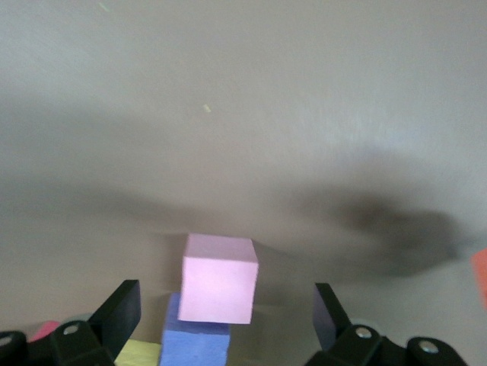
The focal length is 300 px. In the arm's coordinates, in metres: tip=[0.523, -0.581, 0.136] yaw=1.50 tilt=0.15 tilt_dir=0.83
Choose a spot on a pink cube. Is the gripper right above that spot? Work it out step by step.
Pink cube: pixel (218, 278)
Spot straight below the gripper: (219, 222)
Error right in the picture ≈ -0.003 m
Error up in the picture ≈ -0.029 m
Picture right, in the arm's axes = (cos(yaw), sin(yaw)) = (cos(1.50), sin(1.50)) = (0.071, 0.997)
Picture up, in the arm's axes = (-sin(yaw), cos(yaw)) = (-0.997, 0.071)
Move = error right · picture right + error up · picture up = -0.003 · (0.071, 0.997) + (-0.029) · (-0.997, 0.071) = (0.029, -0.005) m
Target = tip + move = (0.523, -0.581) + (0.029, -0.005) = (0.552, -0.586) m
Length of the move = √(0.029² + (-0.005)²) = 0.029 m
Lined up (within 0.02 m)? 0.029 ≥ 0.02, so no
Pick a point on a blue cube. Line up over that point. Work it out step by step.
Blue cube: pixel (196, 345)
Spot straight below the gripper: (219, 222)
Error right in the picture ≈ -0.024 m
Error up in the picture ≈ -0.095 m
Picture right, in the arm's axes = (cos(yaw), sin(yaw)) = (cos(1.50), sin(1.50)) = (0.071, 0.997)
Picture up, in the arm's axes = (-sin(yaw), cos(yaw)) = (-0.997, 0.071)
Move = error right · picture right + error up · picture up = -0.024 · (0.071, 0.997) + (-0.095) · (-0.997, 0.071) = (0.093, -0.031) m
Target = tip + move = (0.523, -0.581) + (0.093, -0.031) = (0.616, -0.612) m
Length of the move = √(0.093² + (-0.031)²) = 0.098 m
Lined up before the move (within 0.02 m)? 0.098 ≥ 0.02, so no
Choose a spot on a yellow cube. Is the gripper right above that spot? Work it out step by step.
Yellow cube: pixel (138, 355)
Spot straight below the gripper: (219, 222)
Error right in the picture ≈ -0.089 m
Error up in the picture ≈ -0.137 m
Picture right, in the arm's axes = (cos(yaw), sin(yaw)) = (cos(1.50), sin(1.50)) = (0.071, 0.997)
Picture up, in the arm's axes = (-sin(yaw), cos(yaw)) = (-0.997, 0.071)
Move = error right · picture right + error up · picture up = -0.089 · (0.071, 0.997) + (-0.137) · (-0.997, 0.071) = (0.130, -0.098) m
Target = tip + move = (0.523, -0.581) + (0.130, -0.098) = (0.653, -0.679) m
Length of the move = √(0.130² + (-0.098)²) = 0.163 m
Lined up (within 0.02 m)? 0.163 ≥ 0.02, so no
